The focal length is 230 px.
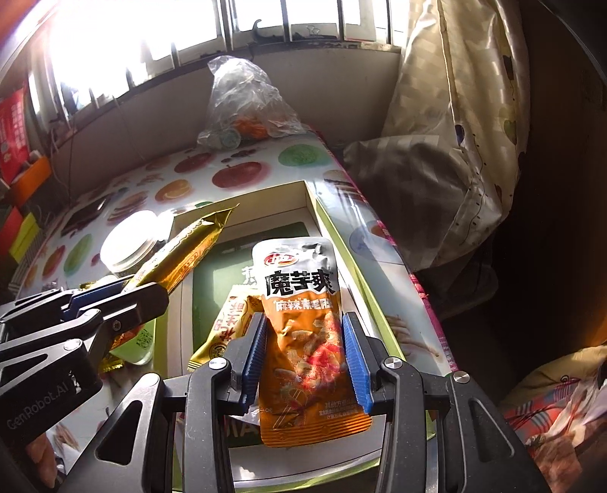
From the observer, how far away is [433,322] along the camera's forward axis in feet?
0.514

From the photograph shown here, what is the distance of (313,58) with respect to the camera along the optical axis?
41.6 cm

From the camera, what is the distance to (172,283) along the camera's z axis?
4.81 inches

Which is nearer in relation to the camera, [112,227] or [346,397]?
[346,397]

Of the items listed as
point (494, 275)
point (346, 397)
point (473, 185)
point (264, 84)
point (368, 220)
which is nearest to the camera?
point (346, 397)

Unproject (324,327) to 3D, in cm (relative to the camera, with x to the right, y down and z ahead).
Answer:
(1.1, 3.5, 11.3)

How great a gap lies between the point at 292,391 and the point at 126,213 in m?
0.402

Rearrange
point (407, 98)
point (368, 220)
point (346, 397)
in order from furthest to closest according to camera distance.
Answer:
point (407, 98) > point (368, 220) > point (346, 397)

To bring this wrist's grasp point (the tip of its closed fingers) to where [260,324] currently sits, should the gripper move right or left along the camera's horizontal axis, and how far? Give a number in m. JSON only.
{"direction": "left", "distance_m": 0.021}

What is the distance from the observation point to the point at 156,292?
106mm

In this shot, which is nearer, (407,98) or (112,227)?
(112,227)

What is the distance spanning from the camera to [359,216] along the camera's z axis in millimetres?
243

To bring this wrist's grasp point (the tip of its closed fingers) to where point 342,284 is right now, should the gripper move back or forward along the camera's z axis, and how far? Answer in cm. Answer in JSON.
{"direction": "forward", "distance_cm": 5.6}

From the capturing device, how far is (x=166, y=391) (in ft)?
0.208

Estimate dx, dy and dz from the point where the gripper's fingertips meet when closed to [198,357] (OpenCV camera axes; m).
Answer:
(-0.068, 0.027, 0.002)

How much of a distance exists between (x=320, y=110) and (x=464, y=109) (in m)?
0.358

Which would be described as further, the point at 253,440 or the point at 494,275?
the point at 494,275

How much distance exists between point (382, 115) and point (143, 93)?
64.8 centimetres

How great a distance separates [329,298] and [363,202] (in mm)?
172

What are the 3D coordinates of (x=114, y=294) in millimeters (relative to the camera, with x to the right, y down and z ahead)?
(-113, 22, 106)

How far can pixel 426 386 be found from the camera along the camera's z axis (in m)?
0.067

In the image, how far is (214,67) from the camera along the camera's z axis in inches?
12.43

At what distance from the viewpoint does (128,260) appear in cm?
15.6

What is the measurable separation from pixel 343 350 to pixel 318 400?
0.093 ft

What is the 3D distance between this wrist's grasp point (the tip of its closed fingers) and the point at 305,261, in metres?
0.036

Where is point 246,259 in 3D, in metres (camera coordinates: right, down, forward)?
(-0.052, 0.001, 0.214)

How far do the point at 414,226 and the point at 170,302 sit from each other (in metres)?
0.478
